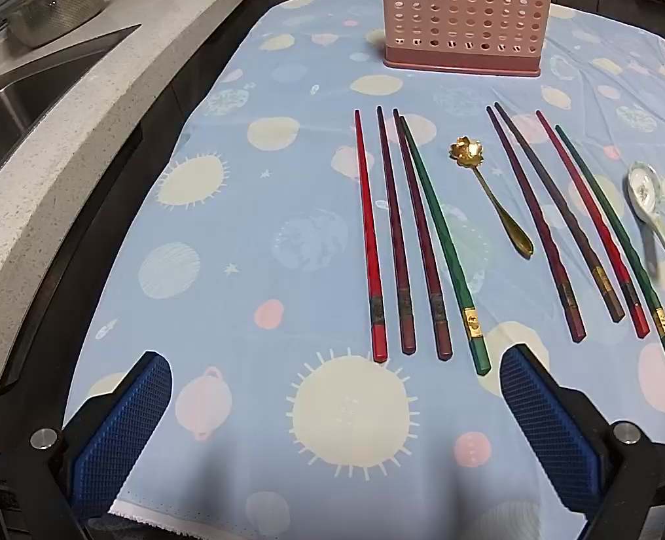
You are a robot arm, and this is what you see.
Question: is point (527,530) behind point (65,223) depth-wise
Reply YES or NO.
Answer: NO

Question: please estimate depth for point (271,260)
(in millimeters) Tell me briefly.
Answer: The distance between the lens and point (271,260) is 267 mm.

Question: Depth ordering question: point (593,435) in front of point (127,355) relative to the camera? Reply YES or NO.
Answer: YES

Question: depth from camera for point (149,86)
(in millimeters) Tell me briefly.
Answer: The camera depth at point (149,86) is 371 mm.

